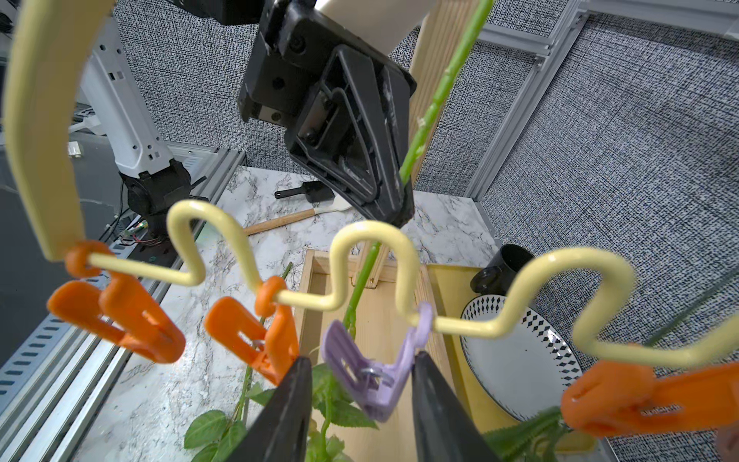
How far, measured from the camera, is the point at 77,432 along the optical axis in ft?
0.998

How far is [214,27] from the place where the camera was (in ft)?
1.920

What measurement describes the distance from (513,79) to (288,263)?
0.689 metres

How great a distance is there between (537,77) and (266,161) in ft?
2.485

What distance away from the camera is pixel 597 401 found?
0.085 metres

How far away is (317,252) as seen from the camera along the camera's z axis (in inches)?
19.38

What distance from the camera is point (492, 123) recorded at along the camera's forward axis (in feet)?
2.374

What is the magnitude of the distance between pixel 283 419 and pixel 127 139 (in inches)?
19.51

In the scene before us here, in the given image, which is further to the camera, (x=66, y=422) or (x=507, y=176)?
(x=507, y=176)

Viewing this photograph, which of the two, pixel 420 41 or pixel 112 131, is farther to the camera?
pixel 112 131

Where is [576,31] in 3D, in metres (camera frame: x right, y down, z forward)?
(0.471, -0.391, 0.560)

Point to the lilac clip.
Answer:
(376, 380)

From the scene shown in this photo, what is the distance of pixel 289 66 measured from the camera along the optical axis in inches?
5.02

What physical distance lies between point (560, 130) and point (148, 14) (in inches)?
37.82

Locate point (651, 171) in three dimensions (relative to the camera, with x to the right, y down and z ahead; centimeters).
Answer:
(47.1, -7.9, 41.8)

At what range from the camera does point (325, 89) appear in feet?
0.422

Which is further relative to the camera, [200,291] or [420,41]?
[200,291]

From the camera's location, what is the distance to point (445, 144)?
0.766m
